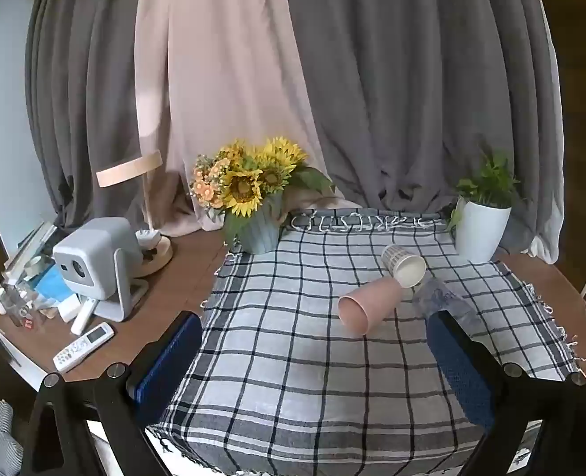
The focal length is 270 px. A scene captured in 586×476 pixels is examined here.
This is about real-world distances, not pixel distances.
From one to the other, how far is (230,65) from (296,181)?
1.140 ft

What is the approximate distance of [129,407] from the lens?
5.7 centimetres

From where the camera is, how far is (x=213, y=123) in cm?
63.6

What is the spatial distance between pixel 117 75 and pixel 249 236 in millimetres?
641

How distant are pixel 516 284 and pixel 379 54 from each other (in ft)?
2.011

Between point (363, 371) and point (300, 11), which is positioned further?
point (300, 11)

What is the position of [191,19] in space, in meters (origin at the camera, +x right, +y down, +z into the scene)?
(-0.272, -0.553, 0.493)

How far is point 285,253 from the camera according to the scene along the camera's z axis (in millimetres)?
666

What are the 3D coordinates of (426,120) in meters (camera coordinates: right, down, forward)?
(0.309, -0.276, 0.541)

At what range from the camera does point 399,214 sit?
72.1 centimetres

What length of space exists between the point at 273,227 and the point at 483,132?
582 mm

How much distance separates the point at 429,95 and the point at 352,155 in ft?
0.831

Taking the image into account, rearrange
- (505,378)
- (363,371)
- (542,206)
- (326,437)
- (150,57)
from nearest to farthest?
(505,378) < (326,437) < (363,371) < (542,206) < (150,57)

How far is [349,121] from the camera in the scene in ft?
1.994

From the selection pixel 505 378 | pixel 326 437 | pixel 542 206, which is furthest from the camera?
pixel 542 206

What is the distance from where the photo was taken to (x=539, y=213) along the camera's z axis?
48.5cm

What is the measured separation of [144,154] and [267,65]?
43.2 cm

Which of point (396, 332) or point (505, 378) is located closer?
point (505, 378)

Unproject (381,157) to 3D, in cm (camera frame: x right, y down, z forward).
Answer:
(22.6, -20.7, 65.3)

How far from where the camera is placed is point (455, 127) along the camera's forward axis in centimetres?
57.8

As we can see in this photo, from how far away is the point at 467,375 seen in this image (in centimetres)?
6.5

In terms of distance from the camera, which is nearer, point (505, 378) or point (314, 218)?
point (505, 378)

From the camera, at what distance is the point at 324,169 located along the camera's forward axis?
0.763 meters
